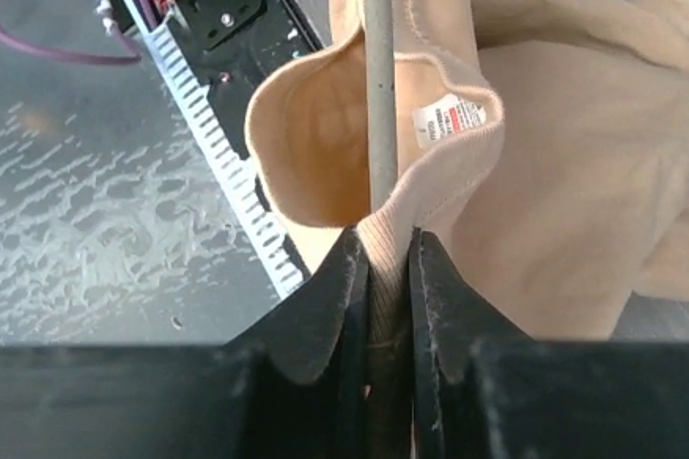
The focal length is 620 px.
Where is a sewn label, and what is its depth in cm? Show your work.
Position in the image: (455, 115)
Opposite edges: (415, 130), (478, 104)
Size in pixels = sqrt((478 - 415)^2 + (130 - 104)^2) = 68 px
Real size ≈ 1.7 cm
Depth = focal length * real size / size in pixels = 620 * 1.7 / 68 = 15.5 cm
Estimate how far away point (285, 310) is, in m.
0.092
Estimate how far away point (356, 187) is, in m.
0.227
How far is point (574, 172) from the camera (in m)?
0.370
